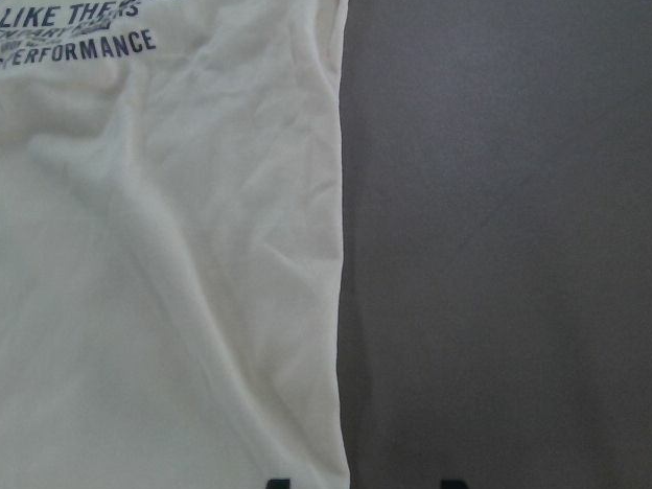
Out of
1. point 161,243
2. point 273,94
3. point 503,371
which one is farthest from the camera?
point 273,94

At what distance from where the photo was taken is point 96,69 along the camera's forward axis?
0.245 metres

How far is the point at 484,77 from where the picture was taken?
24.0 centimetres

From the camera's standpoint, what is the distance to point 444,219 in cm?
21.5

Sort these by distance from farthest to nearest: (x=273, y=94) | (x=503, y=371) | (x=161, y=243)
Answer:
(x=273, y=94), (x=161, y=243), (x=503, y=371)

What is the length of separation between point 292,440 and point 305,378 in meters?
0.023

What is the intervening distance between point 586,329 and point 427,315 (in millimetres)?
63

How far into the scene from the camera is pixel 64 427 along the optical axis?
0.625 ft

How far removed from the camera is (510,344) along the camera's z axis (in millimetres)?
194

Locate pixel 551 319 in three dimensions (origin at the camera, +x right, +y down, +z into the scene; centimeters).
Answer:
(9.1, 3.0, 19.6)

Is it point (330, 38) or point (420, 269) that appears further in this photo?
point (330, 38)

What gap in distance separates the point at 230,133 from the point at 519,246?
0.143m

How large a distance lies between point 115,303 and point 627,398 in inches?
8.23

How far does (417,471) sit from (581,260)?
11.0 cm

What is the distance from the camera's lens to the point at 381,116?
0.236m

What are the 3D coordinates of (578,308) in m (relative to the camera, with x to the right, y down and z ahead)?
(0.103, 0.026, 0.197)

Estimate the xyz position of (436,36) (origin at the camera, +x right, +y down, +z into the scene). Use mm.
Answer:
(57, -108, 251)

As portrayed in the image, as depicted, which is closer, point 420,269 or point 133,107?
point 420,269

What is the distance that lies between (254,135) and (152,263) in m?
0.077

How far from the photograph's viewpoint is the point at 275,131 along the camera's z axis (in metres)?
0.233

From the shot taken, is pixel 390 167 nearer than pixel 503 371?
No

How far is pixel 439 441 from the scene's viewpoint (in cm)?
18.3

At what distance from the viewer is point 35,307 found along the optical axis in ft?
0.685
